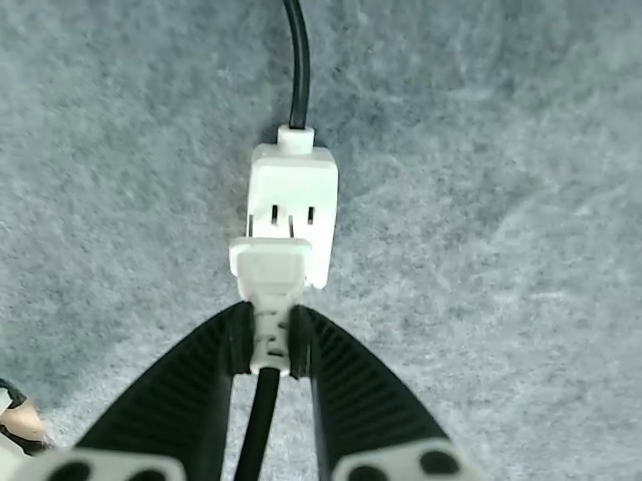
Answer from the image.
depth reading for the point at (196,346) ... 11 centimeters
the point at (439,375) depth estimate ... 23 centimeters
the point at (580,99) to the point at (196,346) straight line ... 17 centimeters
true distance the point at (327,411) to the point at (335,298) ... 12 centimeters
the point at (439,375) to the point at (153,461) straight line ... 18 centimeters
